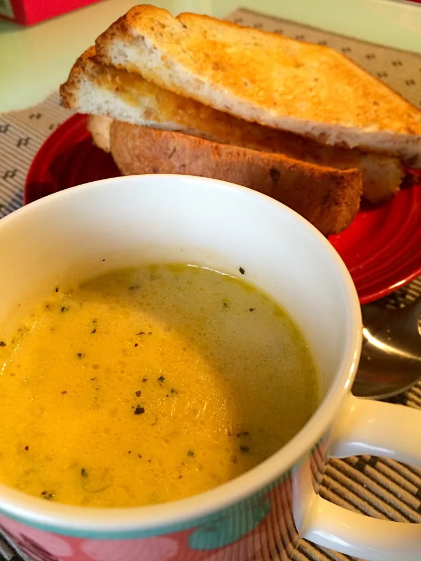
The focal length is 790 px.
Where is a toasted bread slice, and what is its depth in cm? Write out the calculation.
Position in the image: (210, 123)
Edge pixels: (65, 83), (400, 179)
Size in the image = √((400 − 65)² + (179 − 83)²) = 348 px
Real size ≈ 13.5 cm
Distance = focal length × real size / size in the image = 790 × 13.5 / 348 = 30.6 cm
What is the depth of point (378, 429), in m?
0.181
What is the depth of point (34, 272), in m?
0.226
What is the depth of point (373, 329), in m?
0.269
